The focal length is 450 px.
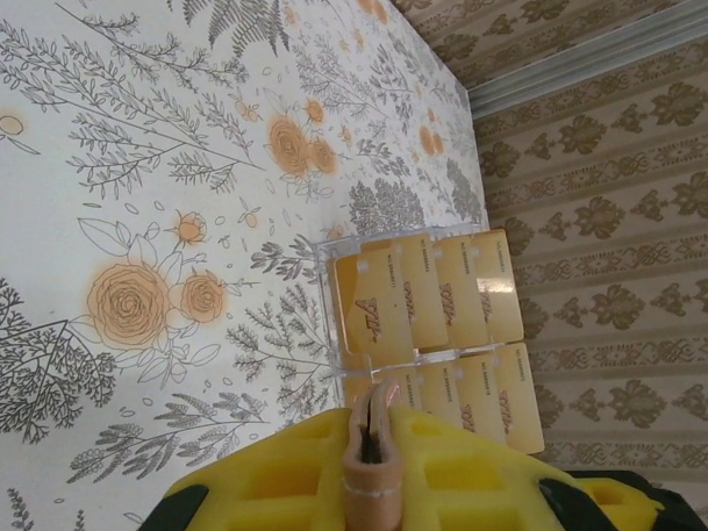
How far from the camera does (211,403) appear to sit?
243 millimetres

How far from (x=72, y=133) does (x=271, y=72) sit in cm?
16.9

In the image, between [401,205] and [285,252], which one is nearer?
[285,252]

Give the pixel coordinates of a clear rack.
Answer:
[331, 266]

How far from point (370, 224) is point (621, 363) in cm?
46.8

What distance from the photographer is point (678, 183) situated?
0.631 m

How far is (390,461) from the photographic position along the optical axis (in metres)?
0.061

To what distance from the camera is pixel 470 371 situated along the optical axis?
1.125ft

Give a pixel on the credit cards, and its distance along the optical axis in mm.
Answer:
[424,306], 339 mm

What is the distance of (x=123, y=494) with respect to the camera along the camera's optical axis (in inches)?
7.80

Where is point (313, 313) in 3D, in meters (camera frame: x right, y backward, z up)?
(-0.029, -0.328, -0.034)

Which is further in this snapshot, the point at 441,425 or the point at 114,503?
the point at 114,503

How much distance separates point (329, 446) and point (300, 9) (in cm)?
40.3

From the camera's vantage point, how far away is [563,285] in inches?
27.54

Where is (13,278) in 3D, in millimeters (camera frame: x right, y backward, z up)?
(-134, -180, -5)

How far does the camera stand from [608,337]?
2.147 feet

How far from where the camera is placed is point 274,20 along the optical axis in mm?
355

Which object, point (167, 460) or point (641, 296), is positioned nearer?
point (167, 460)

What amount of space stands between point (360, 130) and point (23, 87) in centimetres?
28.9
